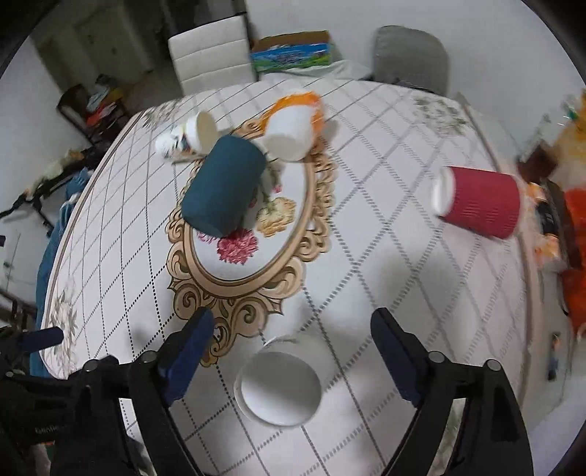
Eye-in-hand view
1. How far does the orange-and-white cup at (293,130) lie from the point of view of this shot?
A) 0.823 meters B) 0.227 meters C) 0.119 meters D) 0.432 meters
B)
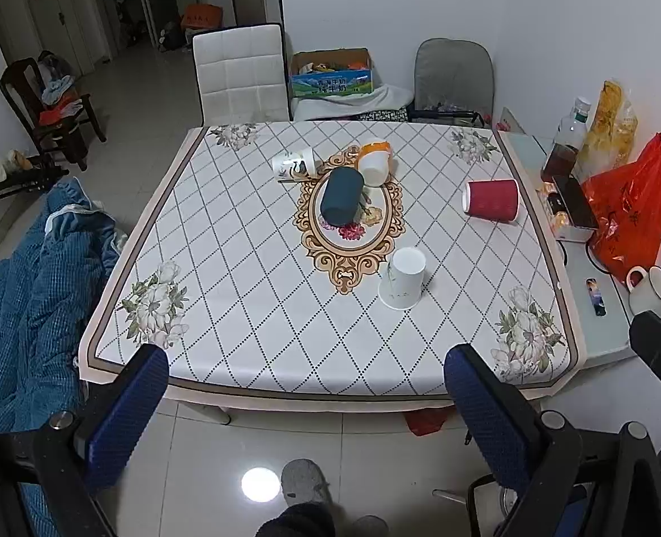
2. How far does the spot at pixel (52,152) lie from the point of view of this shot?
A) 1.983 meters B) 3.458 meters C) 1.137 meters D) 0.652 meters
A)
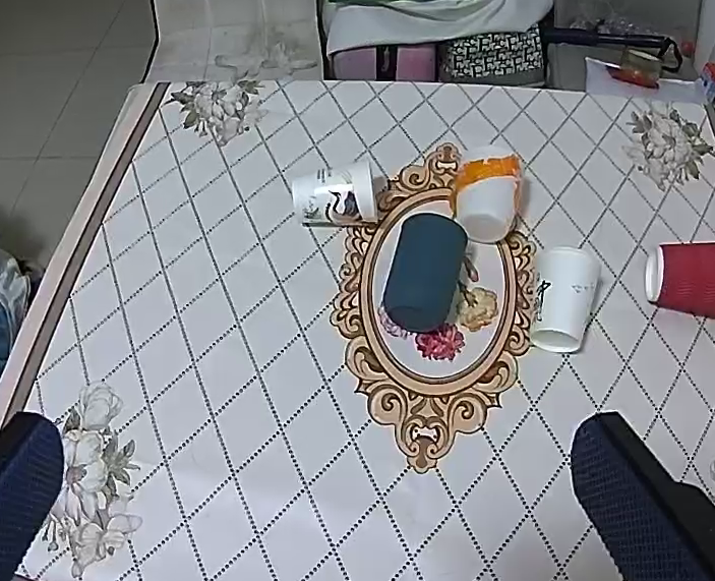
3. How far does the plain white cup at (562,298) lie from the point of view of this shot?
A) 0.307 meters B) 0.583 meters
B)
